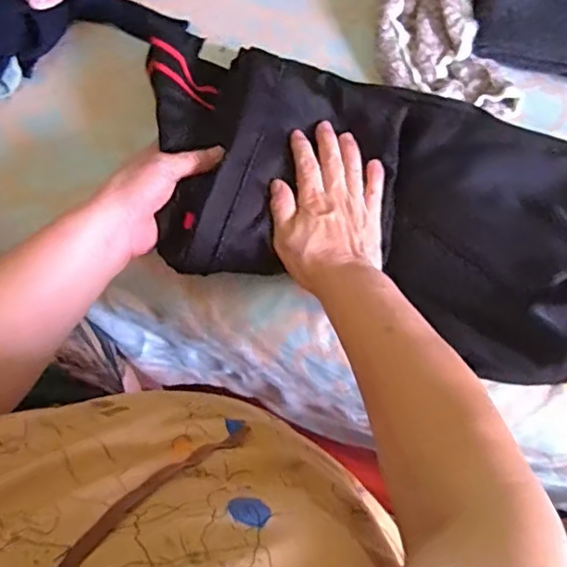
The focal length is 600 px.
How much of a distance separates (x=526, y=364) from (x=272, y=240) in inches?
9.20

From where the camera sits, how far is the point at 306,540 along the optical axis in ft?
0.887

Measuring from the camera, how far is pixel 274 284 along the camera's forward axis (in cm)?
56.2

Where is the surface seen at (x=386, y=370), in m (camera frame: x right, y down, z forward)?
(0.070, 0.056, 0.409)

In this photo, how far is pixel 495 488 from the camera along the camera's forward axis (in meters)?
0.316

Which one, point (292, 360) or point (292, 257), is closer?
point (292, 257)

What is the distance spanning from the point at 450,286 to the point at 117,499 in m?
0.358

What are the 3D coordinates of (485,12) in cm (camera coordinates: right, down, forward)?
(20.6, -27.8, 59.1)

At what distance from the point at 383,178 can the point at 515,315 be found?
17.4 centimetres

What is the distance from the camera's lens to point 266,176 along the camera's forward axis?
53.6cm

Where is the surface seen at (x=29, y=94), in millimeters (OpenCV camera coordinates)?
(-276, -209, 655)

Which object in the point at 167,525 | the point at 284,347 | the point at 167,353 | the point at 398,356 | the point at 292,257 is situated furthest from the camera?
the point at 167,353

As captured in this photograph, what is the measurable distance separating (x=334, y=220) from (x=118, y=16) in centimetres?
38.1

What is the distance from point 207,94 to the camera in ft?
1.929

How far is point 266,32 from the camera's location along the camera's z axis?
656 mm

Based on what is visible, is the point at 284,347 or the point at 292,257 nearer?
the point at 292,257

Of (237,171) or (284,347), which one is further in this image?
(284,347)

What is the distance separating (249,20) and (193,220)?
0.278 m

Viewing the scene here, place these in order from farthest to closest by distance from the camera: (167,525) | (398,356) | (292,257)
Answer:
1. (292,257)
2. (398,356)
3. (167,525)

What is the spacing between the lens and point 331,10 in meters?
0.651

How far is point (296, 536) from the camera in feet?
0.884

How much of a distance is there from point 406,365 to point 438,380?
0.026 m

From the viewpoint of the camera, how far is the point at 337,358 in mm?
561
